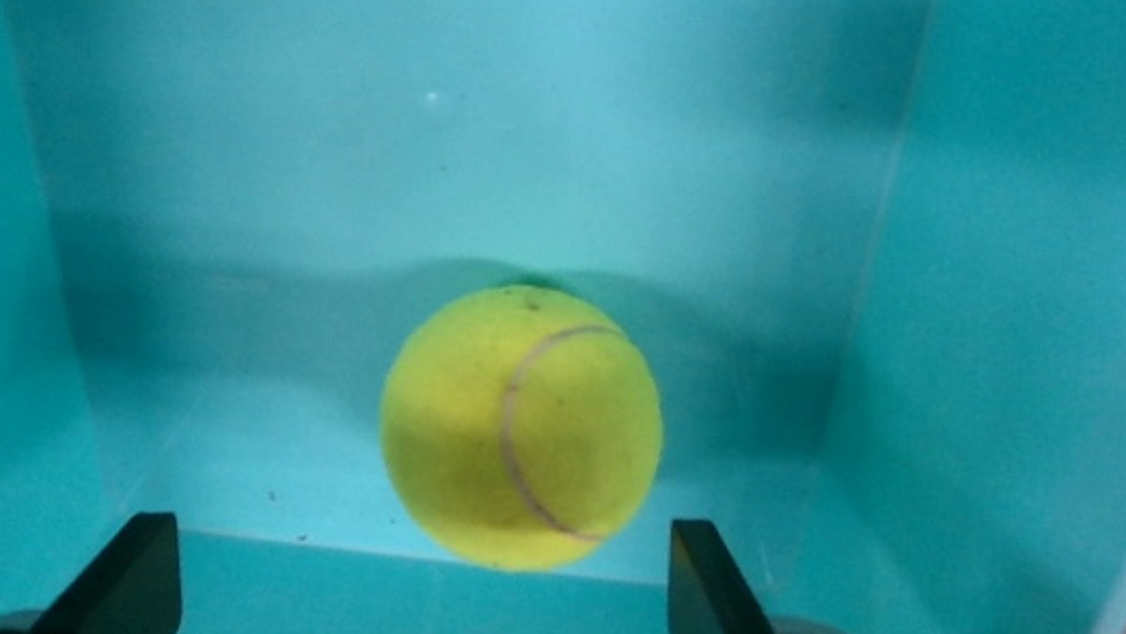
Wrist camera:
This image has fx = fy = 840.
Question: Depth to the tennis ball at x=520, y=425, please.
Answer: 167 millimeters

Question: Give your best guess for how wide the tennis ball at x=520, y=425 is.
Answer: 60 millimeters

